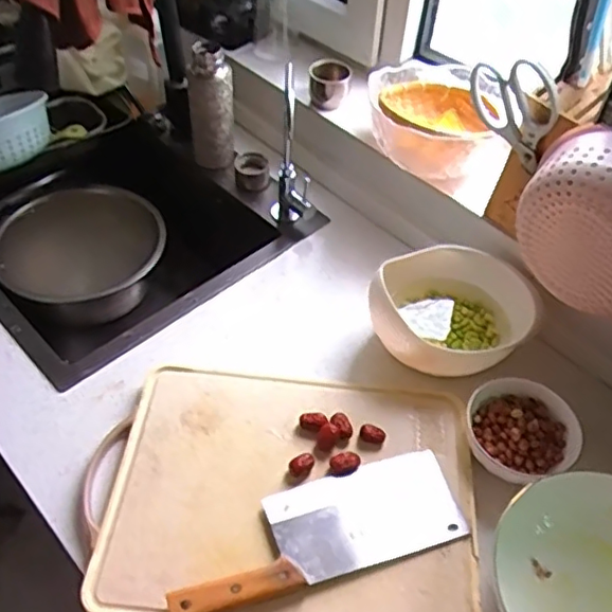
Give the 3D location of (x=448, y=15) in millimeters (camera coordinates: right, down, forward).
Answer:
(225, -459, 1014)

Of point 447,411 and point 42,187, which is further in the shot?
point 42,187

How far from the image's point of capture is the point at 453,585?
61.3 centimetres

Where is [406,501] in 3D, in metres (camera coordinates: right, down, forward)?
(0.102, 0.200, 0.657)

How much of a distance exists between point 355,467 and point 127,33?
825 mm

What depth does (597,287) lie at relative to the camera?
2.113ft

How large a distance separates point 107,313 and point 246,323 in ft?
1.008

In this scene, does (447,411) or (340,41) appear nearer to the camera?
(447,411)

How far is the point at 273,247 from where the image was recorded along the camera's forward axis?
94.7cm

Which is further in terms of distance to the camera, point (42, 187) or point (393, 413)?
point (42, 187)

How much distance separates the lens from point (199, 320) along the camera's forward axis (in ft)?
2.788

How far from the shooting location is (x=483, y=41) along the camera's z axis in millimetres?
1088

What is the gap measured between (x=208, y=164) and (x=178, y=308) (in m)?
0.319

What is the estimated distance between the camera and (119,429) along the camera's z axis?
2.331 feet

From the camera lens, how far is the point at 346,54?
1093 millimetres

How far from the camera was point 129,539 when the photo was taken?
0.619 meters

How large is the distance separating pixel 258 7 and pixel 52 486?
0.846 meters

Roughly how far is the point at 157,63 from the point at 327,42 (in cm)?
29.6

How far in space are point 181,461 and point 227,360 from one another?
7.58 inches

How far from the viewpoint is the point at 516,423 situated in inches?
27.96

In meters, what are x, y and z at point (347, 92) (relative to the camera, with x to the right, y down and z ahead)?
(0.065, -0.333, 1.002)

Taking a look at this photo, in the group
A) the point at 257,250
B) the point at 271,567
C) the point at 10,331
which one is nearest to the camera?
the point at 271,567

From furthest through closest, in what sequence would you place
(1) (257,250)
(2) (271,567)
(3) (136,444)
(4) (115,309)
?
(4) (115,309) → (1) (257,250) → (3) (136,444) → (2) (271,567)
